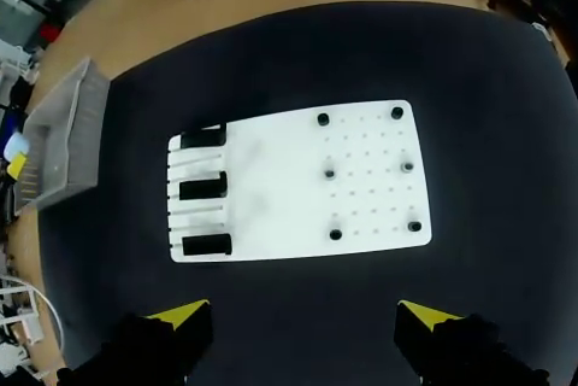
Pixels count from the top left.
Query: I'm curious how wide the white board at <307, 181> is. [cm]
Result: My estimate is 16.0 centimeters.
